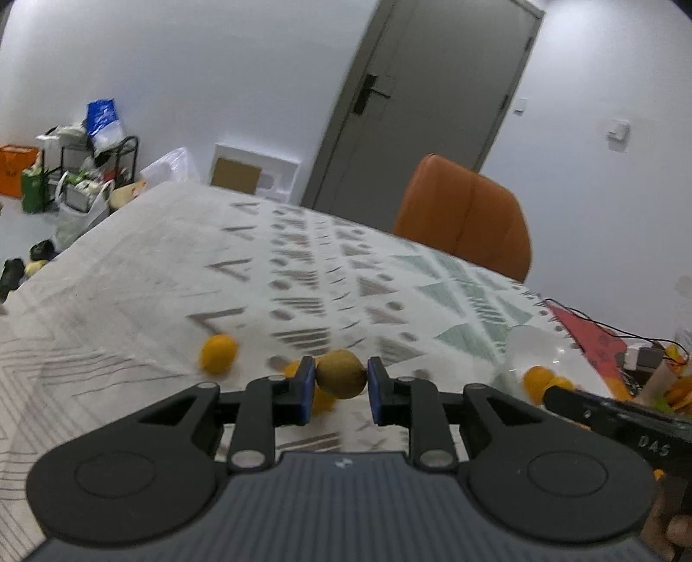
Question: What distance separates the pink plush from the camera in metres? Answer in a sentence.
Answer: I can't tell, because I don't see any pink plush.

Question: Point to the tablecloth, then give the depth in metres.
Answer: 143,277, 0.237 meters

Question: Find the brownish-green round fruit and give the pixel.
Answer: 341,374

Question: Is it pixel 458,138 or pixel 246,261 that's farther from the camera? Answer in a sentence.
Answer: Pixel 458,138 is the farther one.

